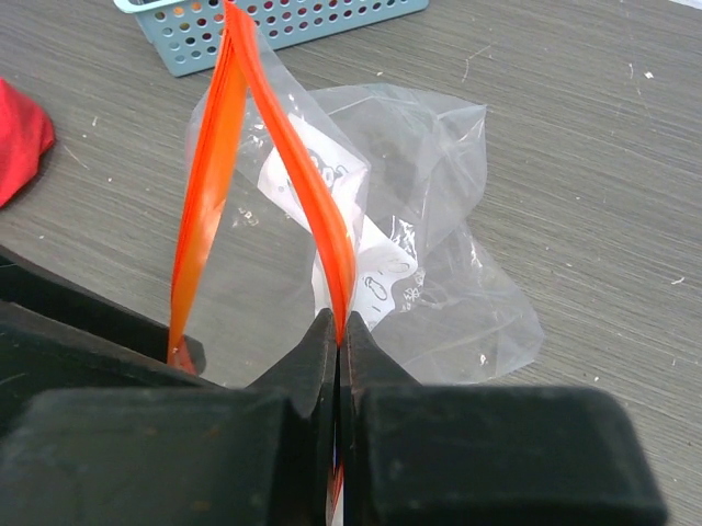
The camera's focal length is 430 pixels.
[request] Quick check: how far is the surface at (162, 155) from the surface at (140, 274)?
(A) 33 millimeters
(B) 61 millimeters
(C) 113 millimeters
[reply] (C) 113 millimeters
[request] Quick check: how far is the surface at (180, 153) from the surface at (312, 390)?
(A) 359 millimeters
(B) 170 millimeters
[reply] (A) 359 millimeters
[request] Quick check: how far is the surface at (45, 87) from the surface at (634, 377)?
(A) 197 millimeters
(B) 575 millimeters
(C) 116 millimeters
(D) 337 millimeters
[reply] (B) 575 millimeters
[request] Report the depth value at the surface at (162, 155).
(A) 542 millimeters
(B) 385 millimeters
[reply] (B) 385 millimeters
